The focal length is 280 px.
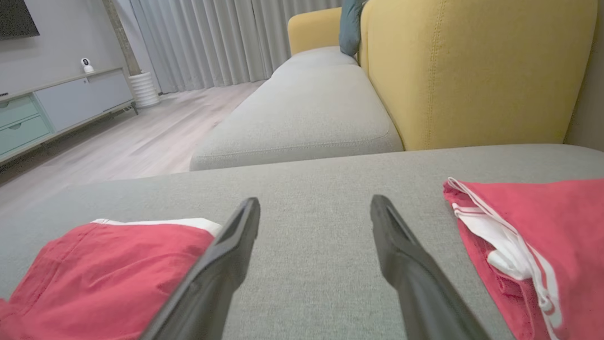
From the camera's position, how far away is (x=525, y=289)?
0.190 m

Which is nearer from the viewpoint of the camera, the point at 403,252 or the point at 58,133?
the point at 403,252

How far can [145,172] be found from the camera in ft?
5.149

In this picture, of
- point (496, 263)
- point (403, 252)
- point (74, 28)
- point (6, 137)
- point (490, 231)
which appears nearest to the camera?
point (403, 252)

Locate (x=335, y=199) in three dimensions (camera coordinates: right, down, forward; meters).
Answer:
(0.043, 0.039, 0.355)

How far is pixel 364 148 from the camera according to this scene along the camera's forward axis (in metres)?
0.651

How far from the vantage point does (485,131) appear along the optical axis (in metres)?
0.541

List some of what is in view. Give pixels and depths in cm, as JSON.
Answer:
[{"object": "folded garment", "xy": [110, 272], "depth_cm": 24.5}]

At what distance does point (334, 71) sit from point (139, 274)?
52.18 inches

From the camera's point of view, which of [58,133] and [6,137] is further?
[58,133]

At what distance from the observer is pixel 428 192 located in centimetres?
34.0

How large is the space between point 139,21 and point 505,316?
4601 mm

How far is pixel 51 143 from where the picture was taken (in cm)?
251.8

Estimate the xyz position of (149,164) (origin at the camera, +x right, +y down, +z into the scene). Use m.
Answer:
(-0.908, -0.032, 1.674)

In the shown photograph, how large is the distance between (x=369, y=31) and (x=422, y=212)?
1.350 metres

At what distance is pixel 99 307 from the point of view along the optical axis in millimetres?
214

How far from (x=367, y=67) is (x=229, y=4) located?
273.3 cm

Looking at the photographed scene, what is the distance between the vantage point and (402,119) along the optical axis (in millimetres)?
684
